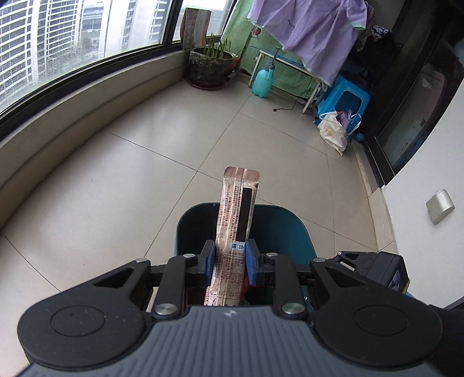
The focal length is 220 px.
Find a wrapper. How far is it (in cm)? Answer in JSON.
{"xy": [236, 215], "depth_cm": 14.5}
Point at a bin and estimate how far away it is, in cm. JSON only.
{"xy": [278, 229], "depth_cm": 37.5}
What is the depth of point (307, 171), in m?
0.923
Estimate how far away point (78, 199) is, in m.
0.505
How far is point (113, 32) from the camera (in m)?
0.589
